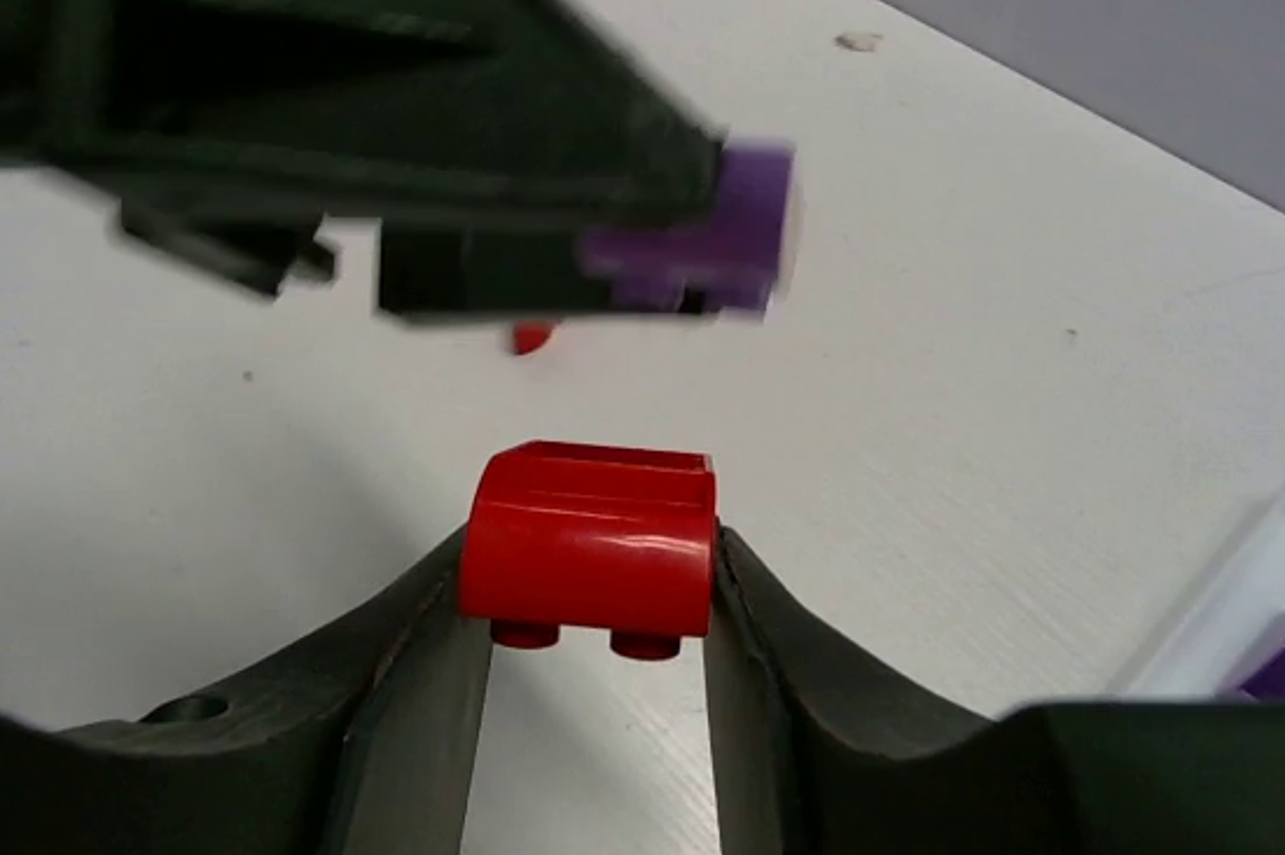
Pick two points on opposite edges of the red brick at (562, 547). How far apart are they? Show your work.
Actual size ≈ 3.1 cm
Endpoints: (464, 538), (713, 561)
Size in the image = √((713 − 464)² + (561 − 538)²) = 250 px
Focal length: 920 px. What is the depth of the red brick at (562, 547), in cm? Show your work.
Distance = focal length × actual size / size in the image = 920 × 3.1 / 250 = 11.4 cm
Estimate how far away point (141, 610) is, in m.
0.373
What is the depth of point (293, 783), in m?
0.060
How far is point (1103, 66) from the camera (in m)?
0.544
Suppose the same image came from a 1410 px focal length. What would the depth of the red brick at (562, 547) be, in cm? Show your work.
Distance = focal length × actual size / size in the image = 1410 × 3.1 / 250 = 17.5 cm
